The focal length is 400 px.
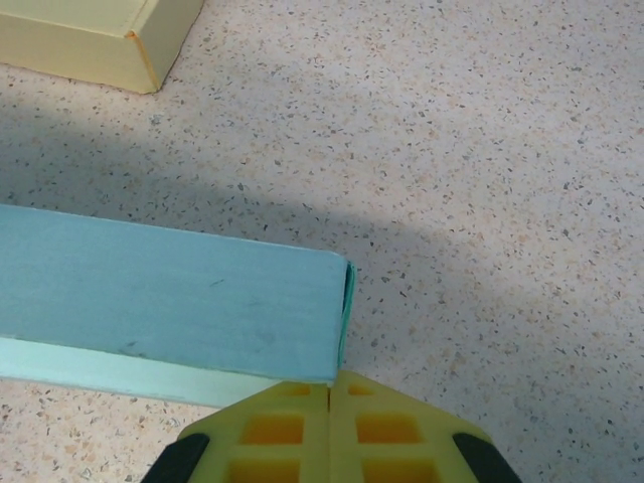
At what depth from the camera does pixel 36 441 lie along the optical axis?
178 millimetres

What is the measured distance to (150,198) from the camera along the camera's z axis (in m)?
0.224

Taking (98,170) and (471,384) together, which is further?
(98,170)

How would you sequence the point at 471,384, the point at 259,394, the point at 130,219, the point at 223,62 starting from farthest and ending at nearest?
the point at 223,62, the point at 130,219, the point at 471,384, the point at 259,394

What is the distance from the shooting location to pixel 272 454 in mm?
59

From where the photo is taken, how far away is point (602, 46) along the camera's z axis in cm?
27.9

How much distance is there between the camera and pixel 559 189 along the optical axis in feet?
0.774

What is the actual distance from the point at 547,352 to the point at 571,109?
0.163m

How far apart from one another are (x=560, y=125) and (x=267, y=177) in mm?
192

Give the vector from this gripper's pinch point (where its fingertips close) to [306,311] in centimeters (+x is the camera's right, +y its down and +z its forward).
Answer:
(-0.5, -1.9, -0.1)

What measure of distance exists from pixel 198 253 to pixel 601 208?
0.783 ft

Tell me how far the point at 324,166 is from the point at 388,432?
0.600ft

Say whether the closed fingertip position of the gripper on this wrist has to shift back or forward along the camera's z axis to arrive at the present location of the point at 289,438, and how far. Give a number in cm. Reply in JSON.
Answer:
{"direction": "back", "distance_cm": 2.1}

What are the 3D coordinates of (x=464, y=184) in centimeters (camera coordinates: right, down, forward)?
(8.4, -3.6, 23.5)

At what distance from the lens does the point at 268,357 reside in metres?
0.084

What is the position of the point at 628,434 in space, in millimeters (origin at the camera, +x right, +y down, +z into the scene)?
(148, 91, 189)

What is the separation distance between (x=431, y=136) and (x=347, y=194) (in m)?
0.068

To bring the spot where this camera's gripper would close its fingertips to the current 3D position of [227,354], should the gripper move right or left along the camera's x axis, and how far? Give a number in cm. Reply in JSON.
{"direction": "left", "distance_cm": 2.2}

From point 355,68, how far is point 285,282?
21.2 cm

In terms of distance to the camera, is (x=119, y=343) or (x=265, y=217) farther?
(x=265, y=217)

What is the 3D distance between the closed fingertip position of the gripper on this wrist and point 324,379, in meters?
0.014

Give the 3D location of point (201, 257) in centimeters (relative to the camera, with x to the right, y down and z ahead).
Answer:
(-3.1, 0.3, 10.0)

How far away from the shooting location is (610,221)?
0.229 metres

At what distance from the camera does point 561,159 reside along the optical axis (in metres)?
0.244

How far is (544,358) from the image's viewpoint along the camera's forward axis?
0.657 feet

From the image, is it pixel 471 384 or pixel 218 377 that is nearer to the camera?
pixel 218 377

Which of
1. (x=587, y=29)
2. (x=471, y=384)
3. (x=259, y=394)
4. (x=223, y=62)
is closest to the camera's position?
(x=259, y=394)
